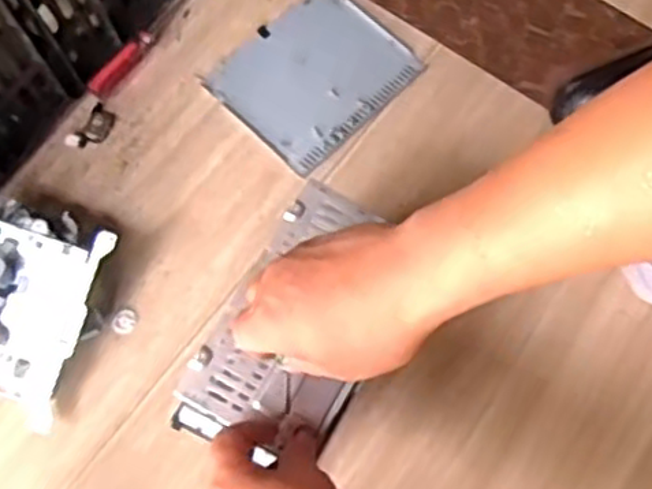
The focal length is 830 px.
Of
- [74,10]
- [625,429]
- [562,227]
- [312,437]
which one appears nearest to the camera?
[562,227]

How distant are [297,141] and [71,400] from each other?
32.2 centimetres

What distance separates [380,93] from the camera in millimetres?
857

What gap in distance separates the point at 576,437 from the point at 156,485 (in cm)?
36.7

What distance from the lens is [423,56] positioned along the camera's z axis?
0.87 meters

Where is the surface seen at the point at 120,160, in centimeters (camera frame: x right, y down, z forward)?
(-20.2, -8.4, 84.6)

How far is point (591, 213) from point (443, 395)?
0.42 m

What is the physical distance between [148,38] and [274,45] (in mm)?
128

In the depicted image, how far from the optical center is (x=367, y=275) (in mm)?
397

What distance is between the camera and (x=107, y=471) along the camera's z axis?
745 mm

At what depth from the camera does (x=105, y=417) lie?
0.76 metres

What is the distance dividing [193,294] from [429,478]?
276 mm

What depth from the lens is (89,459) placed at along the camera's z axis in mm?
752

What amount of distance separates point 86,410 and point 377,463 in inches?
10.38

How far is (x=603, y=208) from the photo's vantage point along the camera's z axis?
0.33 meters

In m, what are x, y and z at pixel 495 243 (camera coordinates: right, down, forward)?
(0.074, 0.000, 0.355)

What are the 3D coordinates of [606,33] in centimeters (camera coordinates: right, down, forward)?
(30.2, -22.8, 86.6)

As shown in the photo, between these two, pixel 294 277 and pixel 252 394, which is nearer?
pixel 294 277

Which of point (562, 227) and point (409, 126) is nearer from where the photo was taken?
point (562, 227)

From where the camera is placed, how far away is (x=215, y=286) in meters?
0.80

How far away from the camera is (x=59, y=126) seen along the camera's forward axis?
2.869ft

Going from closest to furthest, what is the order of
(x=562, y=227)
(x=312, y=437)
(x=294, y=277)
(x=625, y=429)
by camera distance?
(x=562, y=227), (x=294, y=277), (x=312, y=437), (x=625, y=429)

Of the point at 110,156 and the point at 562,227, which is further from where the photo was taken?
the point at 110,156
